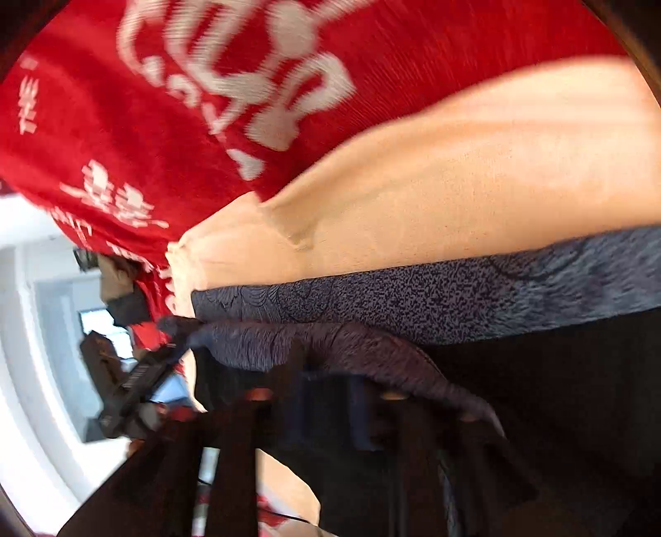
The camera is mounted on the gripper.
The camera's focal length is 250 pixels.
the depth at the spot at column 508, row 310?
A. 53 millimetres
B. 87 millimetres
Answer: B. 87 millimetres
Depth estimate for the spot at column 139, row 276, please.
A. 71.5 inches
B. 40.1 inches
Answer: B. 40.1 inches
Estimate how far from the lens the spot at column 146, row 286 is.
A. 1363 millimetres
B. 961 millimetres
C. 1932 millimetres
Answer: B. 961 millimetres
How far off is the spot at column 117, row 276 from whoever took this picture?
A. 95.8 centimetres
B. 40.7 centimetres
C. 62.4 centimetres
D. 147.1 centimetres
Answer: A. 95.8 centimetres
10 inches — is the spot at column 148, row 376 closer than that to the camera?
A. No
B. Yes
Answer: B. Yes
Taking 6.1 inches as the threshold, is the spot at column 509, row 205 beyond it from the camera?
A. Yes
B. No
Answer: B. No
